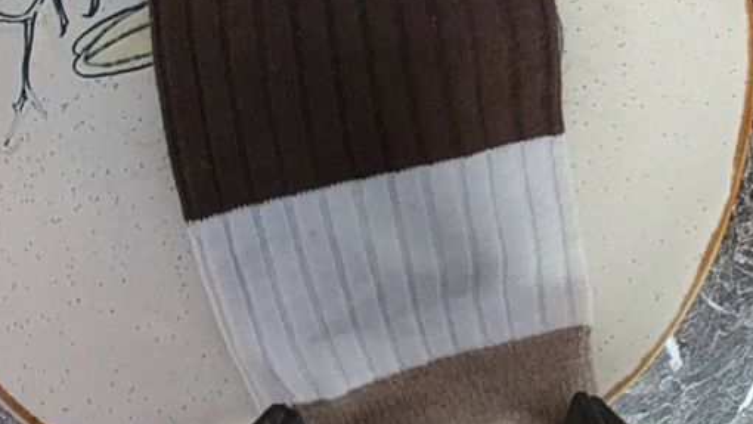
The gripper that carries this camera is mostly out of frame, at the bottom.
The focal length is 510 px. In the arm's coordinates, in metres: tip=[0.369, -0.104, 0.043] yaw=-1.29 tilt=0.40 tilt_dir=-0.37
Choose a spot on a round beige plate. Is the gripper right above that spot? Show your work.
Round beige plate: pixel (90, 330)
Spot straight below the gripper: (425, 401)
Gap right in the image ≈ -0.070 m
Gap up in the image ≈ 0.017 m
Image right, in the arm's axes = (cos(yaw), sin(yaw)) = (cos(-1.29), sin(-1.29)) = (0.277, -0.961)
Image up, in the arm's axes = (-sin(yaw), cos(yaw)) = (0.961, 0.277)
Move = gap right · image right + gap up · image up = -0.070 · (0.277, -0.961) + 0.017 · (0.961, 0.277) = (-0.003, 0.072) m
New position = tip + move = (0.369, -0.104) + (-0.003, 0.072) = (0.366, -0.032) m
Length of the move = √((-0.003)² + 0.072²) = 0.072 m
Lined up (within 0.02 m)? 0.072 ≥ 0.02, so no
